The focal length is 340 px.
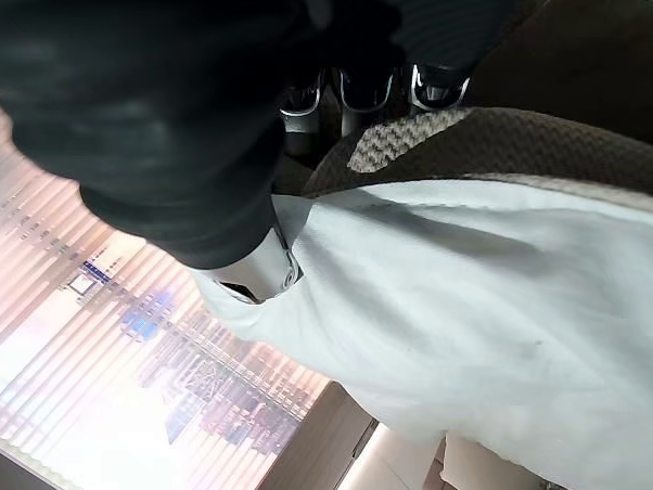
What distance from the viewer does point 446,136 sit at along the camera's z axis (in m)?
0.088

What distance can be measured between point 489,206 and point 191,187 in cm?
7.0

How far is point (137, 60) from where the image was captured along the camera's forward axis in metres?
0.043

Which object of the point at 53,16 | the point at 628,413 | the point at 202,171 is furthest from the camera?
the point at 628,413

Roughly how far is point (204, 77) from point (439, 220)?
0.217 ft

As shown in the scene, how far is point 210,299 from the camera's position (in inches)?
3.93

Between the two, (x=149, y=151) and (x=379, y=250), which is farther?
(x=379, y=250)

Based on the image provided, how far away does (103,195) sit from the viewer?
0.067 metres

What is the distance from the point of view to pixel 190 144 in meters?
0.057

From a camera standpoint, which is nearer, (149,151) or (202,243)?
(149,151)

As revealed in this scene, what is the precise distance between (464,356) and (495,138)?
0.071 m

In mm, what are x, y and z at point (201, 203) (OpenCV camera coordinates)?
(-26, -9, 71)

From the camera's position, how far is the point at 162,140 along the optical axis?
0.057 metres

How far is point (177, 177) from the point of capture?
0.209ft

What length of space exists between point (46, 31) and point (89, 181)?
2.8cm

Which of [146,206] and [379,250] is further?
[379,250]

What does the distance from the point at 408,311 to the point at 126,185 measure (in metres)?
0.088

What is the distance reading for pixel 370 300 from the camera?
113 millimetres

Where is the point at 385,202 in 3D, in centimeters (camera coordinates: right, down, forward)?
(1.5, -1.1, 9.1)

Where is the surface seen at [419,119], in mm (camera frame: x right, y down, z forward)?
(23, -32, 90)

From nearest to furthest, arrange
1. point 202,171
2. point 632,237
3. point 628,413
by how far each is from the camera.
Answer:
point 202,171, point 632,237, point 628,413

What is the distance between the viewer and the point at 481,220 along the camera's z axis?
8.9cm

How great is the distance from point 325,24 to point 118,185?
46mm
